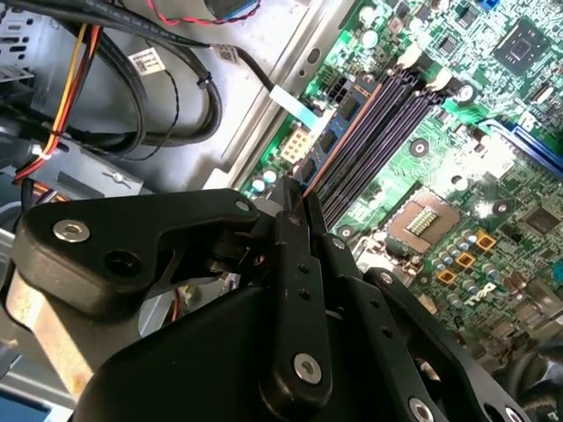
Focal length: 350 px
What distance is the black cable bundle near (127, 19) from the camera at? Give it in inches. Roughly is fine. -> 7 in from the camera.
